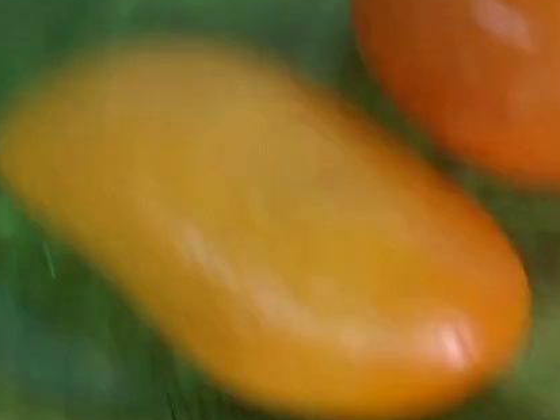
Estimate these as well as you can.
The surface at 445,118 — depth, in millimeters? In camera coordinates, the surface at 445,118 has a depth of 252 mm.
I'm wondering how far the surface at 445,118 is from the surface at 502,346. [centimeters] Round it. The real-world distance between the surface at 502,346 and the surface at 445,118 is approximately 5 cm.
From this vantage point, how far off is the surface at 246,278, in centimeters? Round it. The estimated depth of the surface at 246,278 from the camera is 23 cm.
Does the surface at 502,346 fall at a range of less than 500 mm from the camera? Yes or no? Yes.
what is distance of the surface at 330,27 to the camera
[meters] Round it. The surface at 330,27 sits 0.31 m from the camera.
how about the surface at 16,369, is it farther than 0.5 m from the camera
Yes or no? No.
